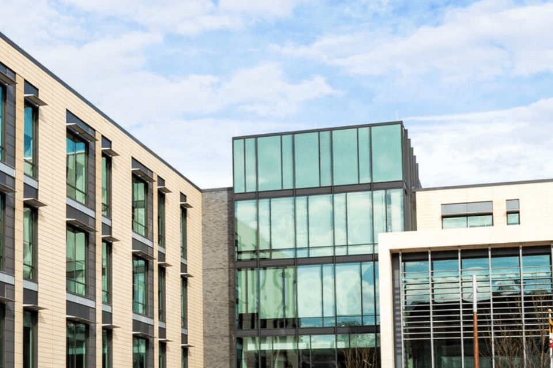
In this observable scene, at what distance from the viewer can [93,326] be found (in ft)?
163

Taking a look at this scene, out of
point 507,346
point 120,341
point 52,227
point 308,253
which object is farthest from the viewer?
point 308,253

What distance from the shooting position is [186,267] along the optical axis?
64.3 m

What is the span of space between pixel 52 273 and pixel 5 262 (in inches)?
172

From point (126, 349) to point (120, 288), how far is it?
10.7 ft

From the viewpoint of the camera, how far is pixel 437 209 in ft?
215

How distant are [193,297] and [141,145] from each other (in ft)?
38.6

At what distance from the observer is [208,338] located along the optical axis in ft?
220

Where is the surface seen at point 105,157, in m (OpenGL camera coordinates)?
(-8.62, 1.37, -53.48)

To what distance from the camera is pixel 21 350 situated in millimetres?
41350

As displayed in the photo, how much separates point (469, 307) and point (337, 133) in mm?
15088

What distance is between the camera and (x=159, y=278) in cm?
6045

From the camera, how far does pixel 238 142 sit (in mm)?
65073

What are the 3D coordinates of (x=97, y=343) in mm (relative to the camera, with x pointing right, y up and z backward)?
(-8481, -7593, -49991)

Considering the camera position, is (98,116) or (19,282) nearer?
(19,282)

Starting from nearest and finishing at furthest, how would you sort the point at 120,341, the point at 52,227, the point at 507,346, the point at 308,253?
the point at 507,346 < the point at 52,227 < the point at 120,341 < the point at 308,253

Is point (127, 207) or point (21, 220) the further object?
point (127, 207)

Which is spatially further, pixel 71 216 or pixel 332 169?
pixel 332 169

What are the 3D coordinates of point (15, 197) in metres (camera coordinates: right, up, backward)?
(-10.41, -0.51, -41.91)

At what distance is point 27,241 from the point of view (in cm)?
4326

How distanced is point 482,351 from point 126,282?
59.2 feet

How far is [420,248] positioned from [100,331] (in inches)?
651

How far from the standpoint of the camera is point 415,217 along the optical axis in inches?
2595
